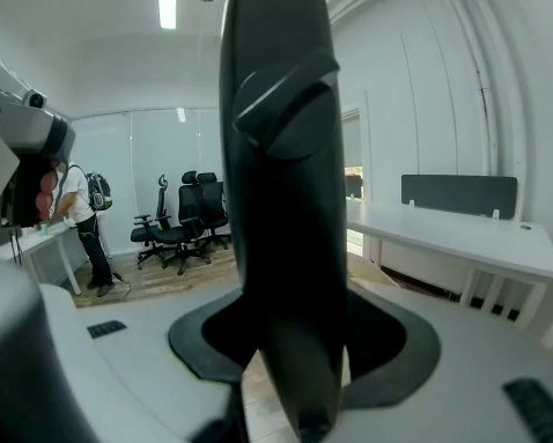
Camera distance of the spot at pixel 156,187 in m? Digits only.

2.71

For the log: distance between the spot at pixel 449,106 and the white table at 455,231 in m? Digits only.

0.89

